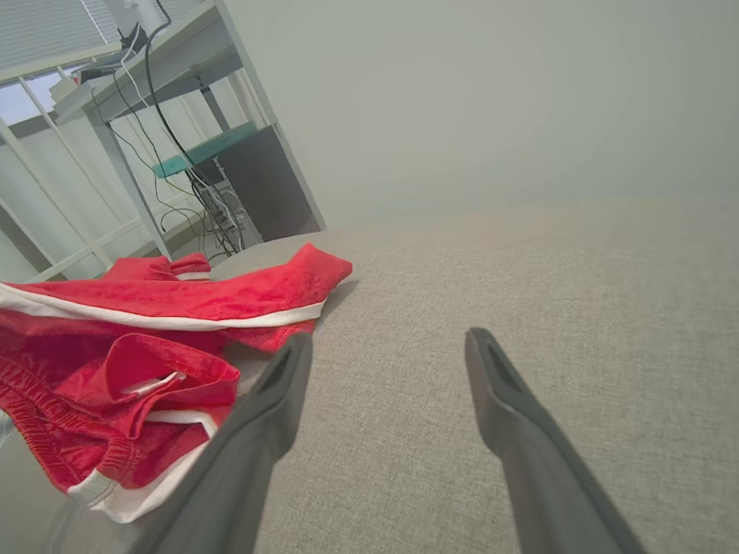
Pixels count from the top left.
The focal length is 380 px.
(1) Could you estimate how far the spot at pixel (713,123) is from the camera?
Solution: Approx. 494 mm.
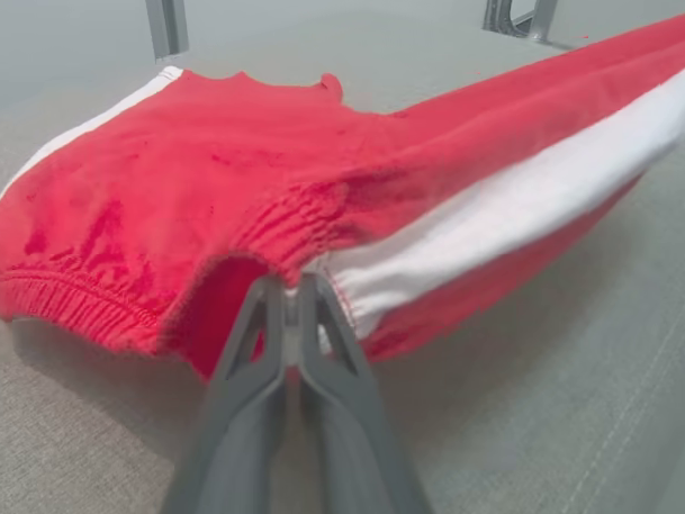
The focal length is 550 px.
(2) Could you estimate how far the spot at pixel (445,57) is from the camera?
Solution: Approx. 513 mm.
